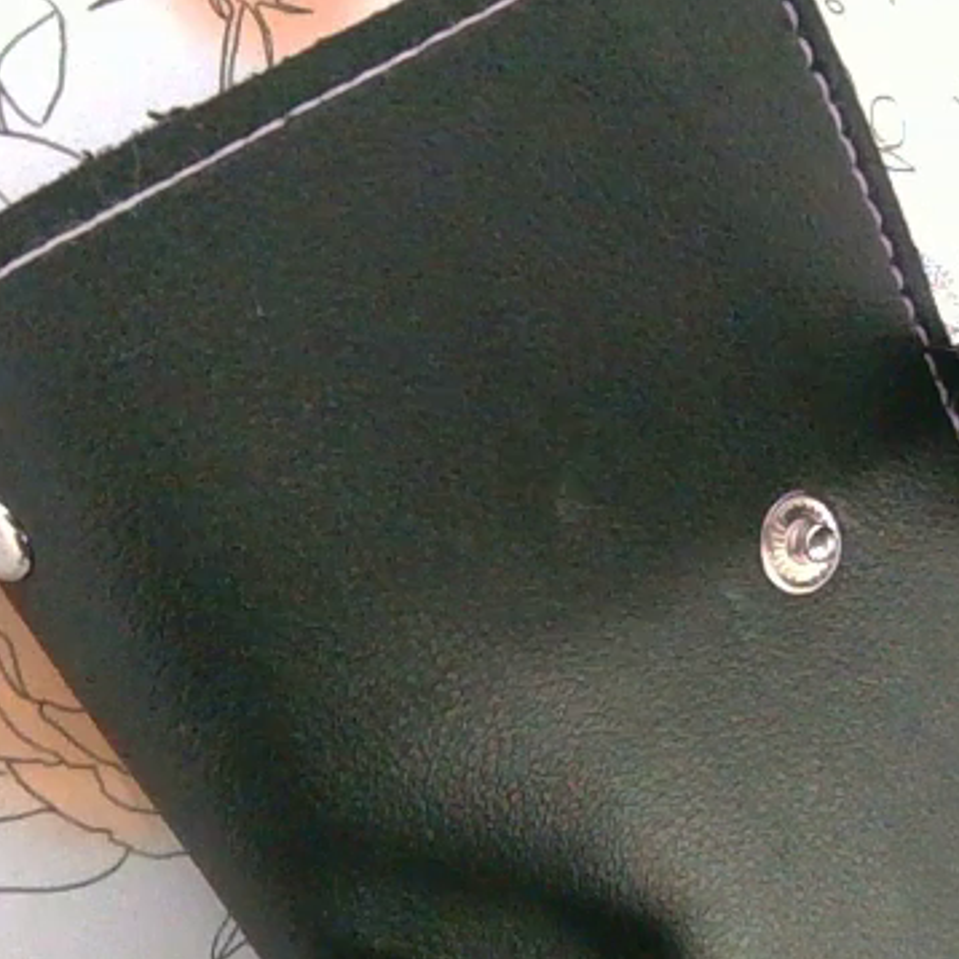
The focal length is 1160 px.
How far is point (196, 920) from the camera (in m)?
0.094
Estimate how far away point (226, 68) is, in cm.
9.3
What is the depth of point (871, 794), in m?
0.110
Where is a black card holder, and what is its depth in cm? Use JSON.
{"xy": [389, 376], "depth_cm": 8.5}
